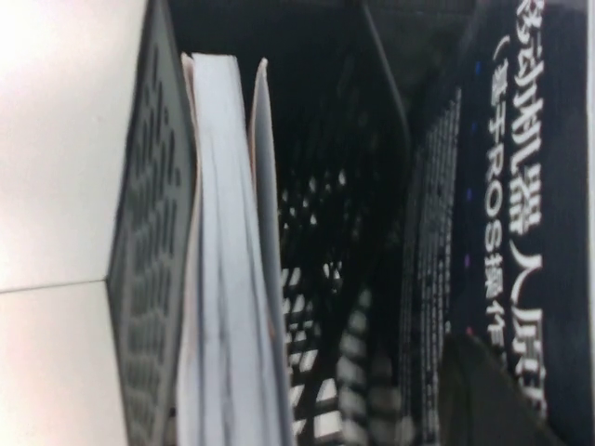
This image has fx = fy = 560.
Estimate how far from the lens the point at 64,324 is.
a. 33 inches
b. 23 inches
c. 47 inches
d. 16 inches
d
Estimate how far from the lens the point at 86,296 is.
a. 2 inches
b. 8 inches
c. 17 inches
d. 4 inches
c
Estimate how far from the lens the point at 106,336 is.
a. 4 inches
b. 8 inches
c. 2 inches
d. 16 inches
d
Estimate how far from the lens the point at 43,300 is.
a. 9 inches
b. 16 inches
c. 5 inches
b
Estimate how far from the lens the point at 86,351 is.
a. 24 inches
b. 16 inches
b
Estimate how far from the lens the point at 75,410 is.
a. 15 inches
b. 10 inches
a
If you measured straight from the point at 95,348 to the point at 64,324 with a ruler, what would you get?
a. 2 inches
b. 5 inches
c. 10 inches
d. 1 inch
d
